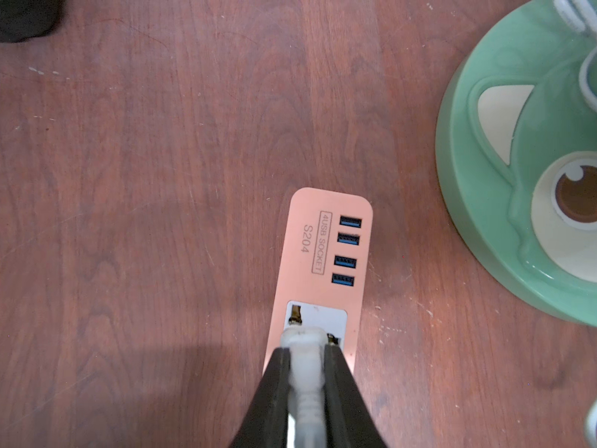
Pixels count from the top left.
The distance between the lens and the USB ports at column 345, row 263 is 17.6 centimeters.
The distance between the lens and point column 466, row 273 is 17.1 centimeters.
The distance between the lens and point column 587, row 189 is 14.2 centimeters.
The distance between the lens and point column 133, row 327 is 17.8 centimeters.
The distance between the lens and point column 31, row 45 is 21.3 centimeters.
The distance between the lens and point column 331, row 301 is 17.3 centimeters.
